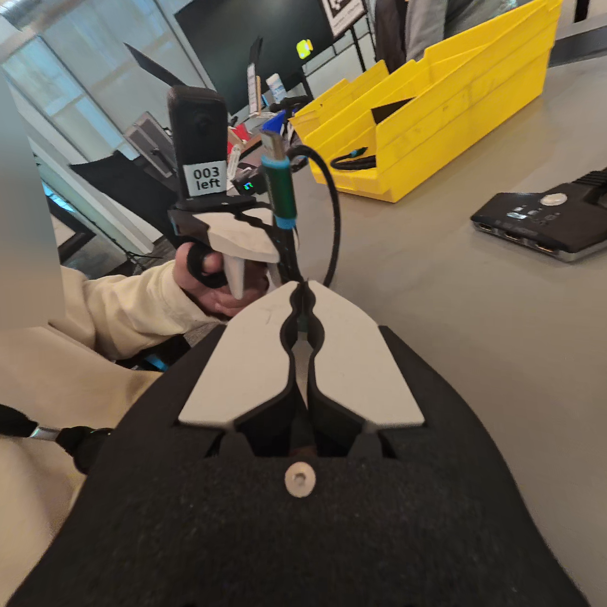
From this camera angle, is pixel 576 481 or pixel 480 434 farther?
pixel 576 481

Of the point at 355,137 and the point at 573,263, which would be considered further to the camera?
the point at 355,137

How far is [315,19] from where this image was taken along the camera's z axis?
284.6 cm

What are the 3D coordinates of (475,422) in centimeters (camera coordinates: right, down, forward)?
(4.3, 3.0, 6.3)

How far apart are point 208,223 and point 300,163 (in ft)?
2.205

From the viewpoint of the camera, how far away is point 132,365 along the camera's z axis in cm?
39.7

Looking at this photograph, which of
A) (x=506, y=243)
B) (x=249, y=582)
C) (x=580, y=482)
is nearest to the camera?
(x=249, y=582)

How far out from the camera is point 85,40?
338.5 centimetres

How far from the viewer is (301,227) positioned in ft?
1.505

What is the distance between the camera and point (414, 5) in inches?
33.67

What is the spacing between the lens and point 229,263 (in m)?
0.189

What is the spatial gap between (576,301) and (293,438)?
214mm

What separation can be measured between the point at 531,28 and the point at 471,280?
34.0cm

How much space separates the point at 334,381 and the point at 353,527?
0.111 ft

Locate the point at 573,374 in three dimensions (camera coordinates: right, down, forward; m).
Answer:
(0.150, 0.040, 0.142)

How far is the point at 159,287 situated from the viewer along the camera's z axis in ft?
0.985

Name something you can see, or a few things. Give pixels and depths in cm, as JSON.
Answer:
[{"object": "yellow bin", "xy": [427, 111], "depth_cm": 30.1}, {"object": "green plug", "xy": [280, 190], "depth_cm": 11.5}, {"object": "black switch", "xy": [545, 226], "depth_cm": 19.3}, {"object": "grey desk", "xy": [460, 328], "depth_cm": 19.1}]

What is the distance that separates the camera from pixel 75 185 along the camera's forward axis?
3.699 metres
